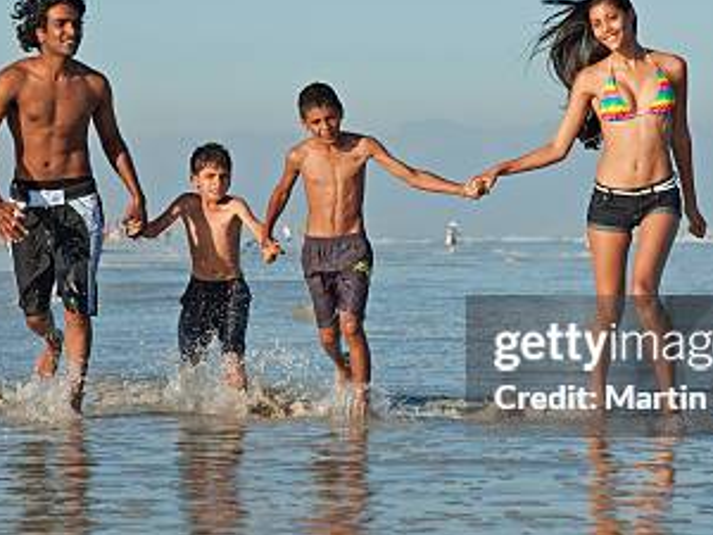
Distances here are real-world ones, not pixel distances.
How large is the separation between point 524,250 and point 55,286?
139ft

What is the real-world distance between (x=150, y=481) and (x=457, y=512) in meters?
1.41

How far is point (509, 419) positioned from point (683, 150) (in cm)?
153

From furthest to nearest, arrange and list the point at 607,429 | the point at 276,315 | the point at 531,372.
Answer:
the point at 276,315
the point at 531,372
the point at 607,429

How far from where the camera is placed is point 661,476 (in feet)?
26.2

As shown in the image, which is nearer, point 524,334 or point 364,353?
point 364,353

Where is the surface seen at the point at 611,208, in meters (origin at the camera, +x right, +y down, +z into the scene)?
(1.20, -0.28, 10.35)

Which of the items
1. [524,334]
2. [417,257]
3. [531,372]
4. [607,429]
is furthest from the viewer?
[417,257]

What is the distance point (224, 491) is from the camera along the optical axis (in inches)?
303

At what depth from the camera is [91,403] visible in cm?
1142

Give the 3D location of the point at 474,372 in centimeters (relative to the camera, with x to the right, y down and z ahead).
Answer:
(76, 67, 1420)

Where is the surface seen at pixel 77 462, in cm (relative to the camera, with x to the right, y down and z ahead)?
(-109, 76, 857)

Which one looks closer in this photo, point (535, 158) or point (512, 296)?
point (535, 158)

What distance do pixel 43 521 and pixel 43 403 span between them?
373 cm

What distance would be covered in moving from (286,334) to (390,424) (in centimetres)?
793

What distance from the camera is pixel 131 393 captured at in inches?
472

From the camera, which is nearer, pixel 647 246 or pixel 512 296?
pixel 647 246

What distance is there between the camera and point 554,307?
21665mm

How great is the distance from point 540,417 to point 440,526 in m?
3.72

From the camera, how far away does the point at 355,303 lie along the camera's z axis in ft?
36.5

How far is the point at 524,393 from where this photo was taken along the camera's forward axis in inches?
462

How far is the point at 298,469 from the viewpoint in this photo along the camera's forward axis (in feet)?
27.4

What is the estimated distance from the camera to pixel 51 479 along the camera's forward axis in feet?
26.3
